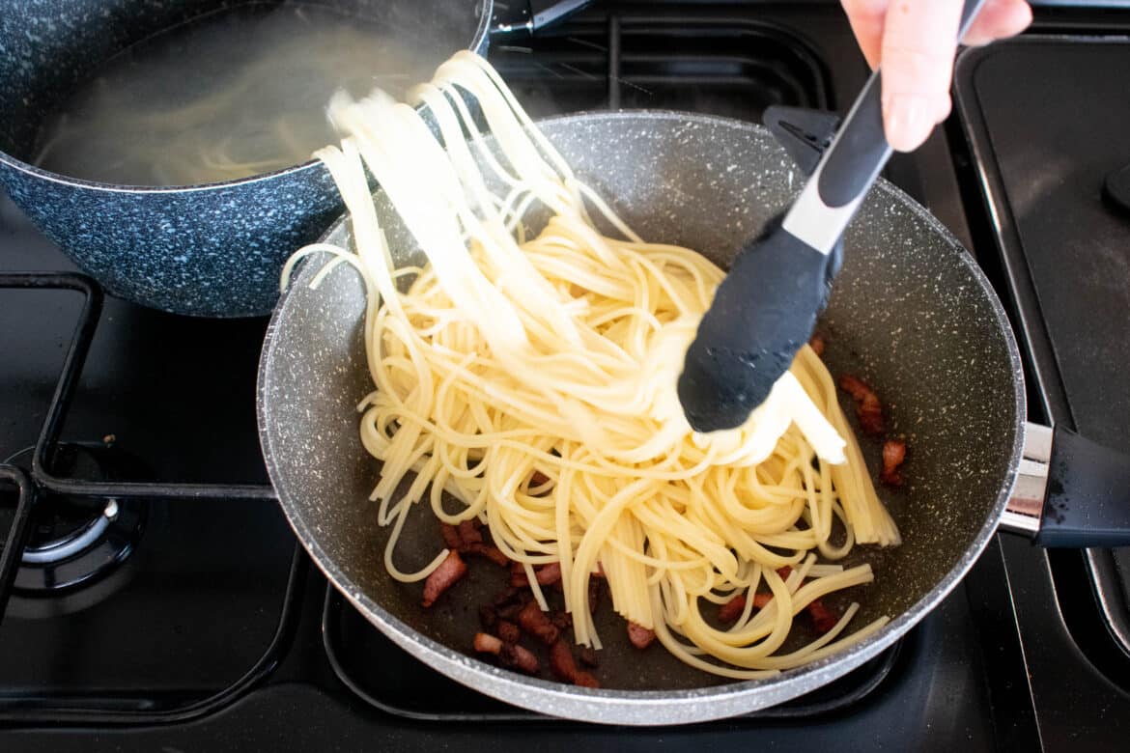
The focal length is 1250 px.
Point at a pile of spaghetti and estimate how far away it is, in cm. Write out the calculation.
Pixel: (580, 391)
Opposite edges: (332, 106), (821, 653)
Size in the image = √((821 - 332)² + (653 - 106)²) = 734 px
Actual size ≈ 26.7 cm
Distance from the camera = focal length × actual size / size in the image = 1250 × 26.7 / 734 = 45.5 cm
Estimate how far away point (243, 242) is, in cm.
42.9
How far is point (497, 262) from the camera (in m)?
0.471
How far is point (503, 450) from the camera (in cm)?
45.6
